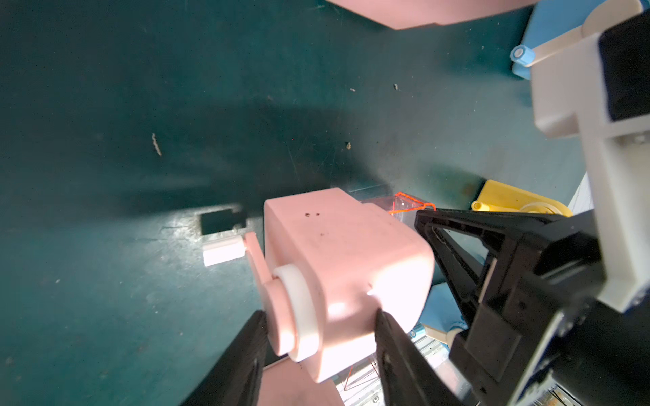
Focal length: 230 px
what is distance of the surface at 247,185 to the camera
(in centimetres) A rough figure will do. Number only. 12
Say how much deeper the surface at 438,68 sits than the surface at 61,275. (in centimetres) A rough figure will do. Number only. 6
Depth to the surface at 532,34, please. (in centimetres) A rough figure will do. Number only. 19
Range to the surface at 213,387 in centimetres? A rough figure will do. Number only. 6
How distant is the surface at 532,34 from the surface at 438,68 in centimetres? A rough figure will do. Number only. 11
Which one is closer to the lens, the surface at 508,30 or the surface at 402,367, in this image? surface at 402,367
